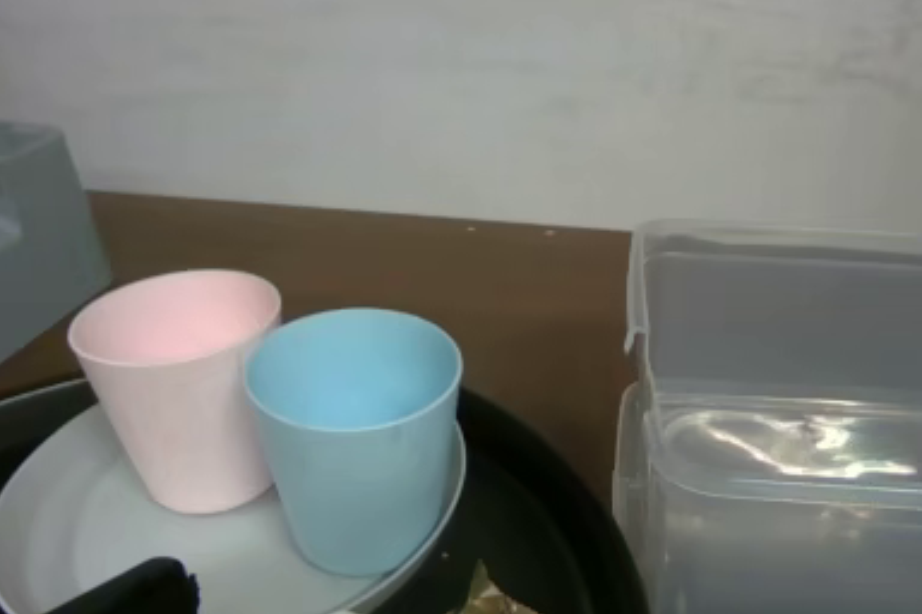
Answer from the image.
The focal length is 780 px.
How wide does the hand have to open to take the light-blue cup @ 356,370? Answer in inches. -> ~2.7in.
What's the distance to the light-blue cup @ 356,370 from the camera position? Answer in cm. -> ~32.7cm.
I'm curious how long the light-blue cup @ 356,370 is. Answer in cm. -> ~10.5cm.
